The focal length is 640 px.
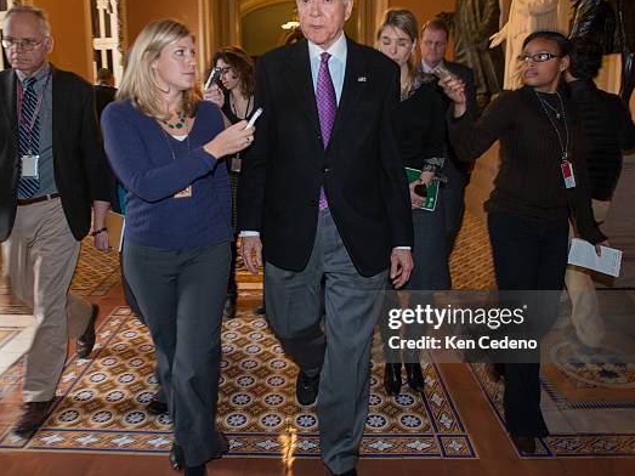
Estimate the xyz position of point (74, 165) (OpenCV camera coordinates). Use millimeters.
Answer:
(-1115, -332, 2910)

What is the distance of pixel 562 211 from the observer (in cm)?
271

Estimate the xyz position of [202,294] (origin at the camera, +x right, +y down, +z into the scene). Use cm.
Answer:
(-40, 20, 223)

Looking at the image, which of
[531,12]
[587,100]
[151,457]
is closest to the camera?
[151,457]

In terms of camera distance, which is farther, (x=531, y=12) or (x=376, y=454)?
(x=531, y=12)

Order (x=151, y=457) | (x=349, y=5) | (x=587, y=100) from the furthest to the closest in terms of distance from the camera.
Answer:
(x=587, y=100) → (x=151, y=457) → (x=349, y=5)

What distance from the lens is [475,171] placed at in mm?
8937

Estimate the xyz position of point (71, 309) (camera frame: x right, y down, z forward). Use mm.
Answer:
(-1378, 397, 3547)

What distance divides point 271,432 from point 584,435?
4.63 feet

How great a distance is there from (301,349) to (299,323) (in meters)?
0.21

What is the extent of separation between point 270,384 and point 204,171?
1703 mm

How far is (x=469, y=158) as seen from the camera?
271cm

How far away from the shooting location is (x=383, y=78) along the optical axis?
230 centimetres

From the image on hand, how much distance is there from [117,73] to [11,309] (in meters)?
8.71

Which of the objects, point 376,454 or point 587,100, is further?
point 587,100

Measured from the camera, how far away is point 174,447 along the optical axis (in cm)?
257

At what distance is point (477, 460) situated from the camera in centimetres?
268

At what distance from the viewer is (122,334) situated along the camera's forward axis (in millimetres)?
4164

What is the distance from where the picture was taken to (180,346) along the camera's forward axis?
2235 mm

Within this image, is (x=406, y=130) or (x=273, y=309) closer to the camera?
(x=273, y=309)

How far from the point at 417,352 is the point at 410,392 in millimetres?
209

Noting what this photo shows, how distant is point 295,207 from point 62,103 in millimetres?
1300

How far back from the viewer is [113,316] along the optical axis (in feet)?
14.9
